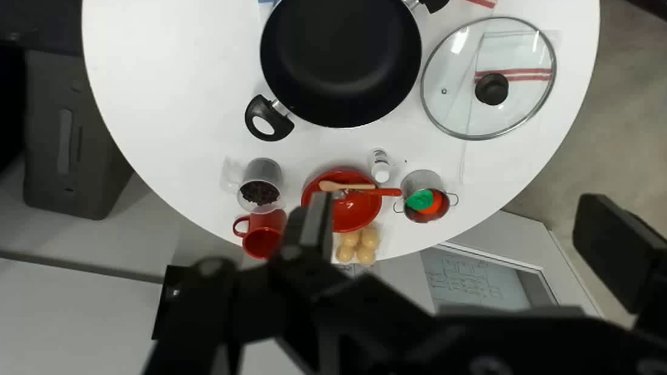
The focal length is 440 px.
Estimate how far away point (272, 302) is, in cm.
11.1
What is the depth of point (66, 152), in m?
1.33
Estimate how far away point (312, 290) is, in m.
0.10
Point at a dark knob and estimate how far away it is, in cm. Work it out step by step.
Location: (493, 83)
Edges: (475, 89), (508, 89)
Apparent span = 508 − 475 = 33 px
True span ≈ 5.9 cm
Distance from the camera = focal length × true span / apparent span = 440 × 5.9 / 33 = 78.7 cm
